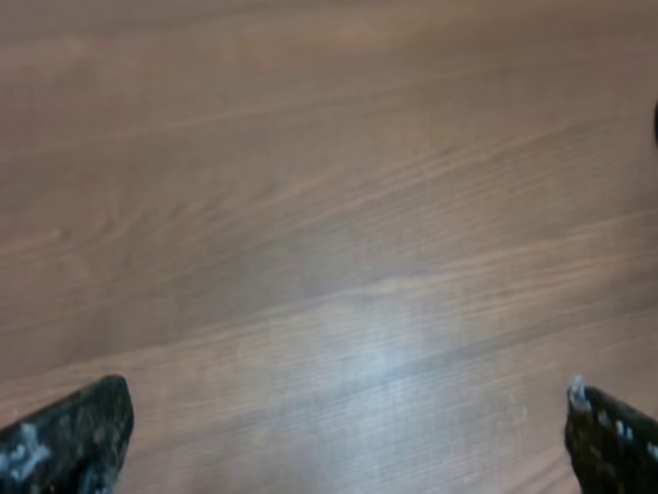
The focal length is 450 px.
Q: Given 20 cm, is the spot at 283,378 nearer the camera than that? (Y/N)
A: N
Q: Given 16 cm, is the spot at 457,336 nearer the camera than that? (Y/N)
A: N
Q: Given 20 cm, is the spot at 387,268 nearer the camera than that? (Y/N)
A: N
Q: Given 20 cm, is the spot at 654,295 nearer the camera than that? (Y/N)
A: N
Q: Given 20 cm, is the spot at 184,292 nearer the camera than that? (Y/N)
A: N
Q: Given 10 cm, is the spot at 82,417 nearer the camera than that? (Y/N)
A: Y
